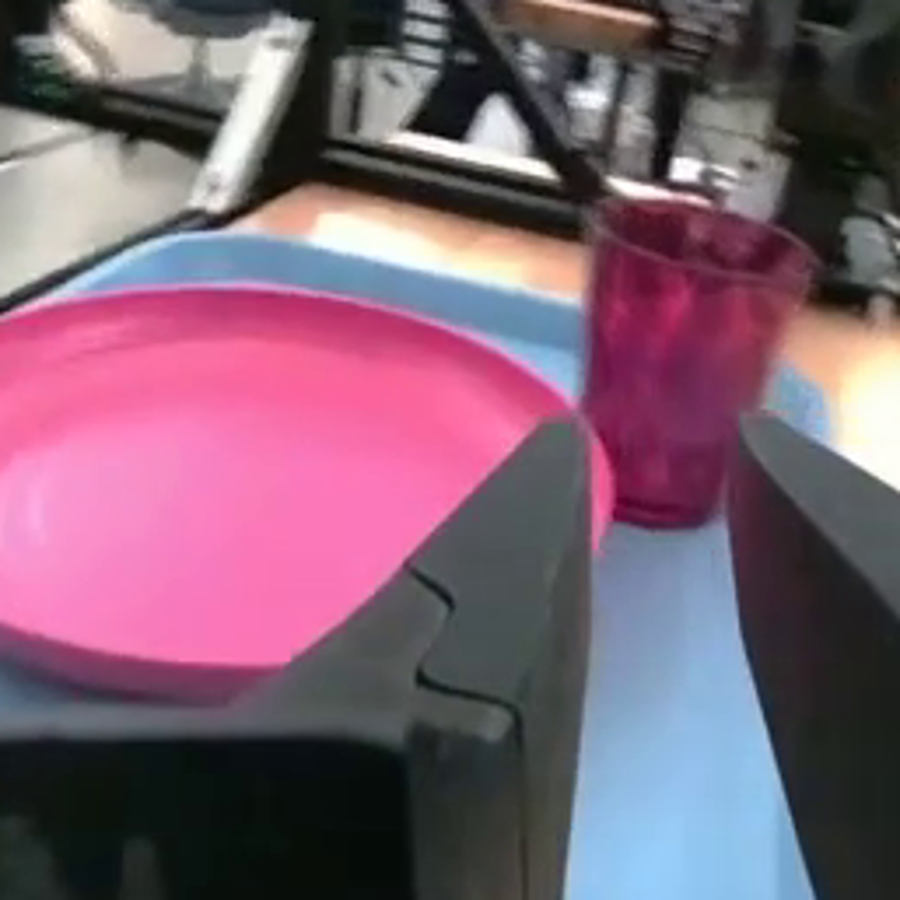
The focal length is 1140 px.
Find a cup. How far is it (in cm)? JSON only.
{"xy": [688, 355], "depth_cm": 42.9}
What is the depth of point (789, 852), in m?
0.309
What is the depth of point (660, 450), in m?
0.445
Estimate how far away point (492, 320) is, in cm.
61.3
